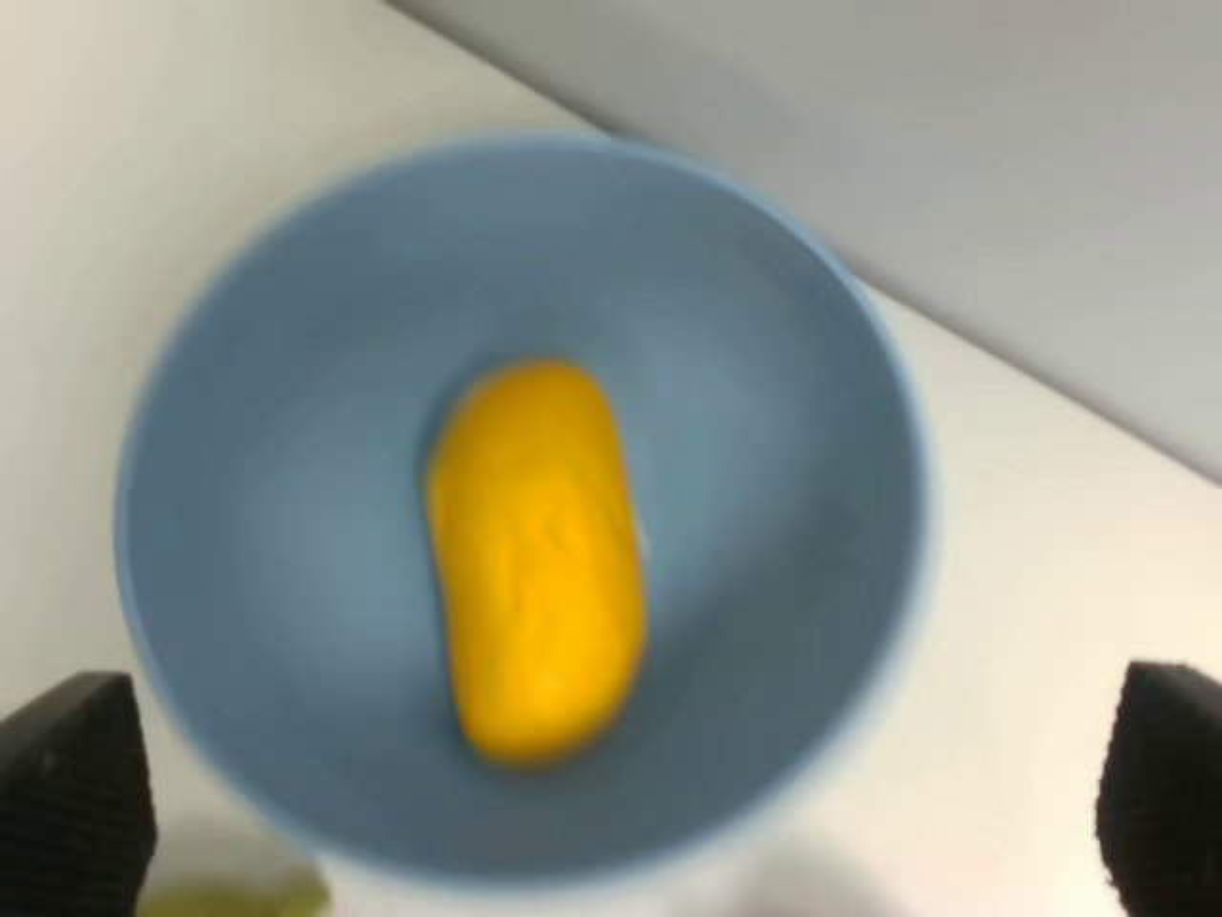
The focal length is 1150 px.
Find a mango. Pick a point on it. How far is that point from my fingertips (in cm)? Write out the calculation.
Where the fingertips would meet: pixel (651, 761), depth: about 12.0 cm
Mango: pixel (531, 524), depth: about 31.7 cm
Ahead = object depth - fingertip depth = 31.7 - 12.0 = 19.7 cm
Right of the fingertips: about -2.5 cm
Down from the fingertips: about -1.5 cm
Total distance = sqrt(ahead^2 + right^2 + down^2) = sqrt(19.7^2 + (-2.5)^2 + (-1.5)^2) = 19.9 cm
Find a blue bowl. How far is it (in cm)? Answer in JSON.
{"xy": [277, 583], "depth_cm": 33.4}
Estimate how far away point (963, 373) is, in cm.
39.2
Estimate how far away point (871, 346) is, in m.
0.298
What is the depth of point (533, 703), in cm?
30.7
